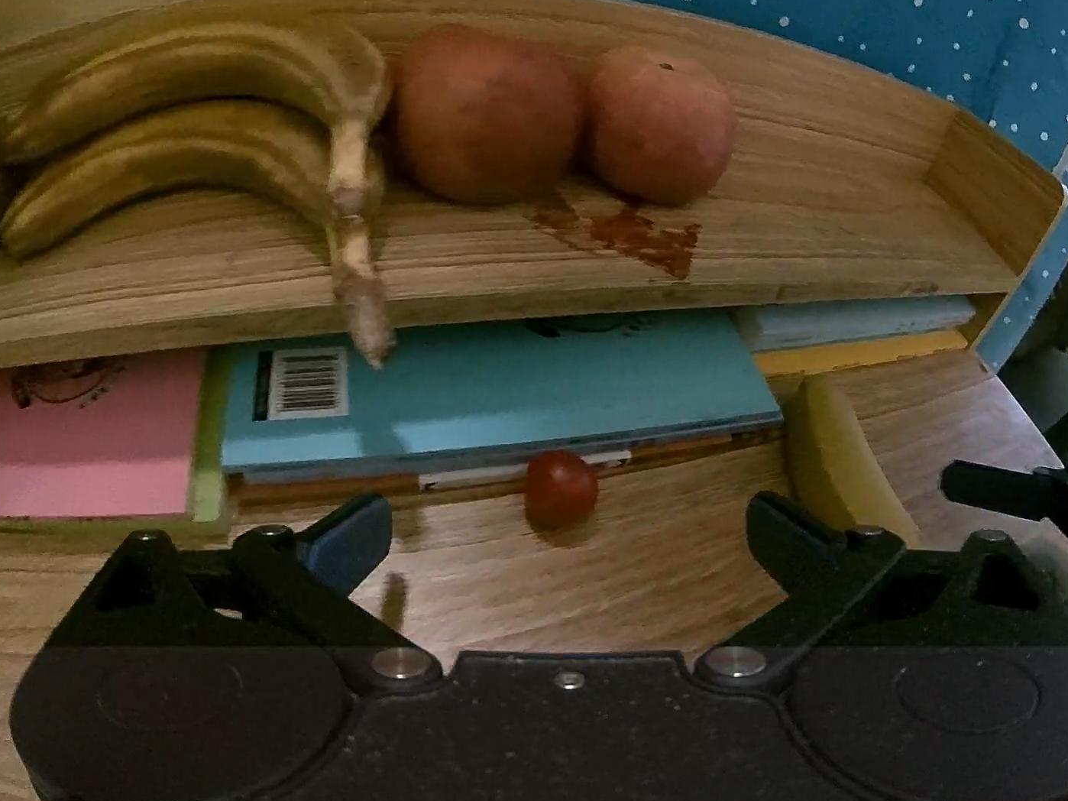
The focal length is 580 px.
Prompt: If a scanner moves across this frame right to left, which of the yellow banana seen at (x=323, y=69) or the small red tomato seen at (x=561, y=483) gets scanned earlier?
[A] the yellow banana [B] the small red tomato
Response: [B]

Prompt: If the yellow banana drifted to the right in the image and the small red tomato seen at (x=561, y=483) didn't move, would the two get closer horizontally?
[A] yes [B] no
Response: [A]

